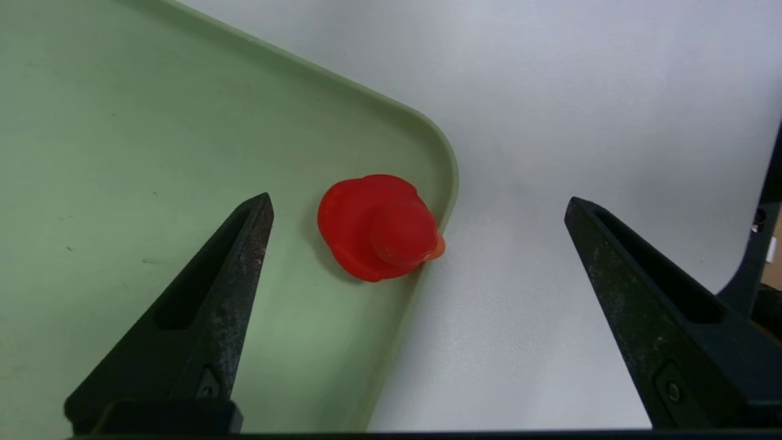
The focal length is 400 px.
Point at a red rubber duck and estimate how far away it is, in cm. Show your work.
Location: (376, 219)
Endpoints: (352, 179), (403, 274)
Span in the image = √((403 − 352)² + (274 − 179)²) = 108 px
Real span ≈ 4.6 cm
Distance from the camera = focal length × real span ÷ span in the image = 400 × 4.6 ÷ 108 = 17.0 cm
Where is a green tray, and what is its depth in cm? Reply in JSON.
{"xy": [169, 118], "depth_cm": 18.0}
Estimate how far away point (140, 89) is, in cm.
17.9
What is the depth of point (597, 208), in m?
0.111
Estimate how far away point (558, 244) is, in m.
0.200
